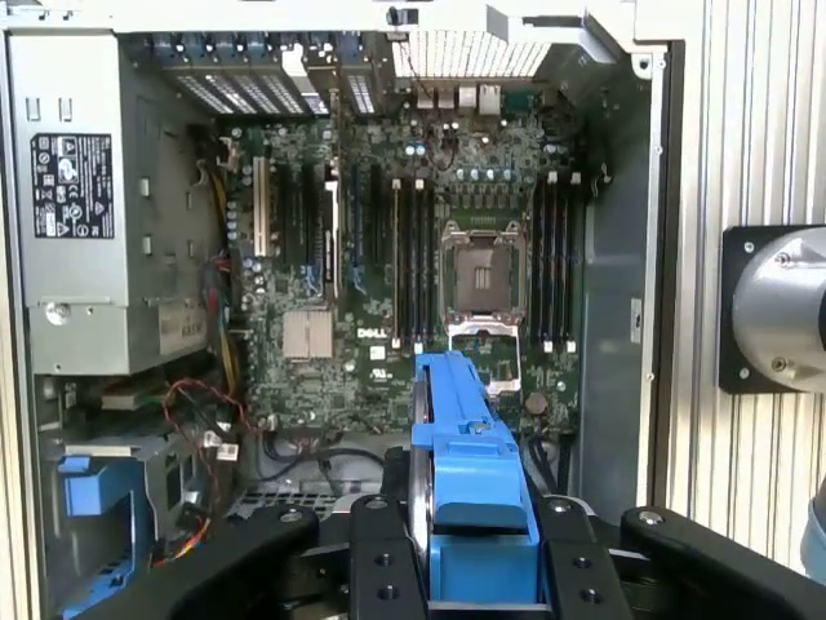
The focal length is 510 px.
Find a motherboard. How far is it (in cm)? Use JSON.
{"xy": [400, 235], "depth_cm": 45.9}
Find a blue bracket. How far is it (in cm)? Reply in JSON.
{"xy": [480, 485], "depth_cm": 10.0}
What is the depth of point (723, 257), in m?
0.483
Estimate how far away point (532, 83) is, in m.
0.411
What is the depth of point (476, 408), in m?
0.140
